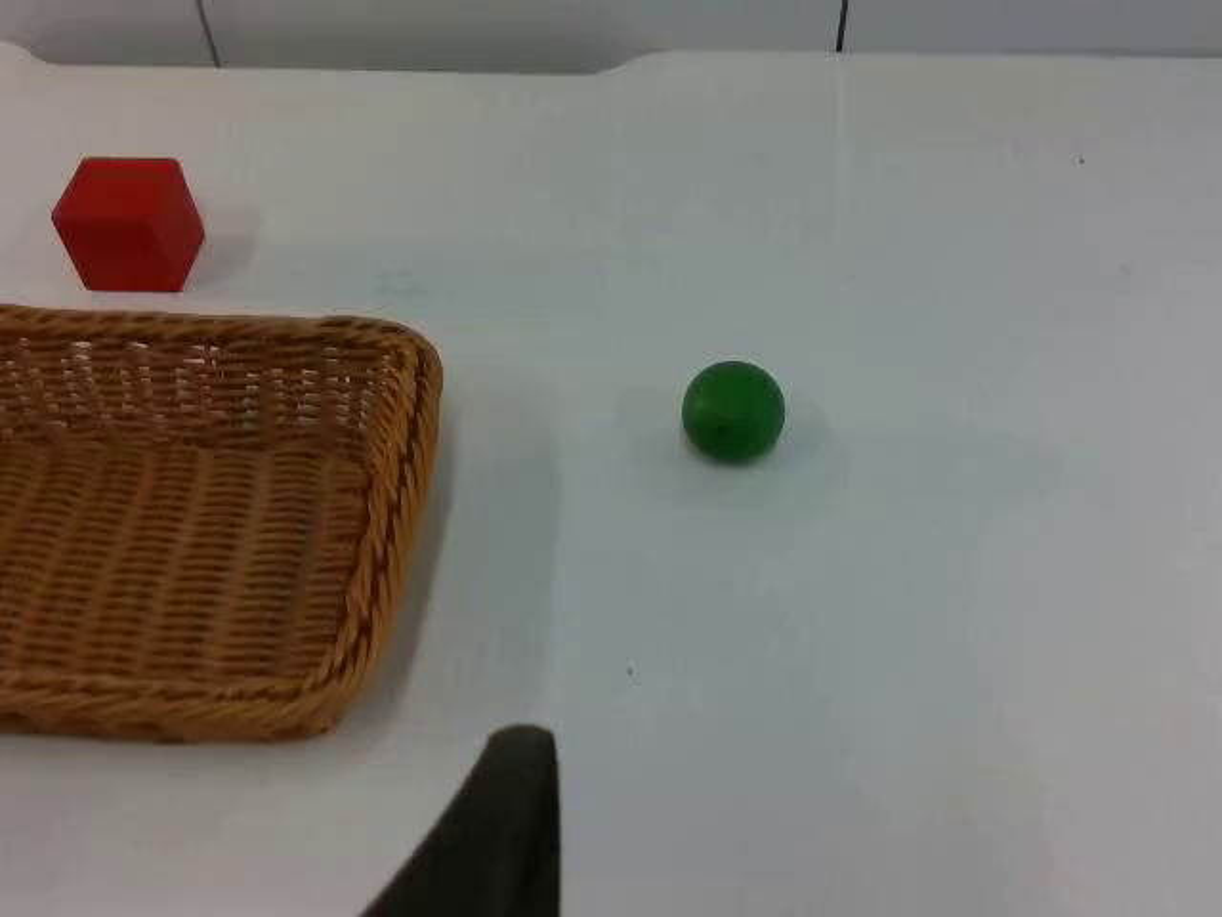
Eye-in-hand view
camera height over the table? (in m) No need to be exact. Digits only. 0.38
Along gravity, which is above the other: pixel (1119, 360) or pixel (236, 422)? pixel (236, 422)
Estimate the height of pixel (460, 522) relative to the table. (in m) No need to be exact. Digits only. 0.00
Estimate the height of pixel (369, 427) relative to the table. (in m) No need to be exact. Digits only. 0.02
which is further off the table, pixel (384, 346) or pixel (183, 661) pixel (384, 346)
